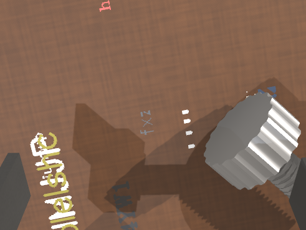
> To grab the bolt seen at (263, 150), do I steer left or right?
right
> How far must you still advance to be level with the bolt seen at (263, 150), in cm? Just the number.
0.9
